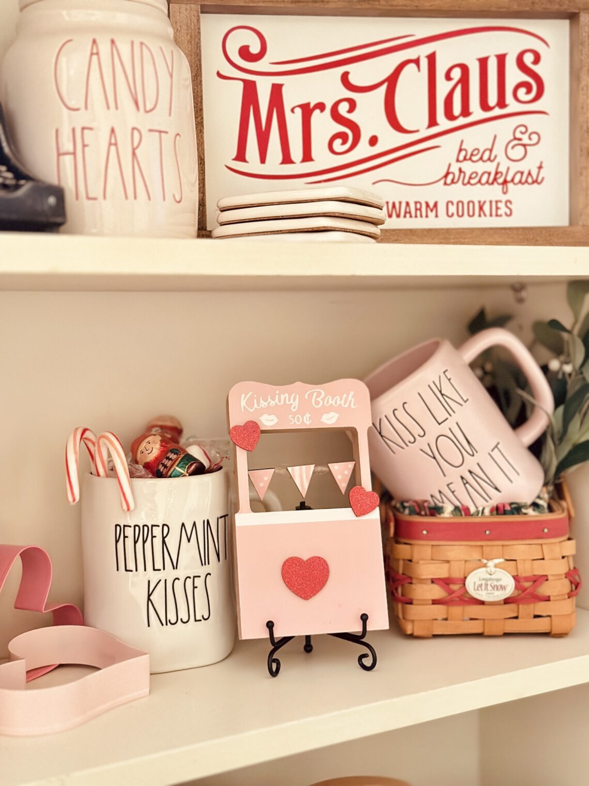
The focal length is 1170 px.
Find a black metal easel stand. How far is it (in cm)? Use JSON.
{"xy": [309, 647], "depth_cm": 73.1}
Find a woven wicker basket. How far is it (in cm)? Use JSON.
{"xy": [463, 551], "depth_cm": 74.3}
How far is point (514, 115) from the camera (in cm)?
78.1
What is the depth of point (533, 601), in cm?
74.5
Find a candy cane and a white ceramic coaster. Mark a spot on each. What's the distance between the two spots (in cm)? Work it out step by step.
Candy cane: at (119, 463), depth ≈ 68.6 cm
White ceramic coaster: at (296, 227), depth ≈ 65.9 cm
Difference in the image plane ≈ 17.0 cm
Depth difference = 68.6 - 65.9 = 2.7 cm
Total distance = sqrt(difference in the image plane^2 + depth difference^2) = sqrt(17.0^2 + 2.7^2) = 17.2 cm
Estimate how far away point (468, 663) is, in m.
0.714
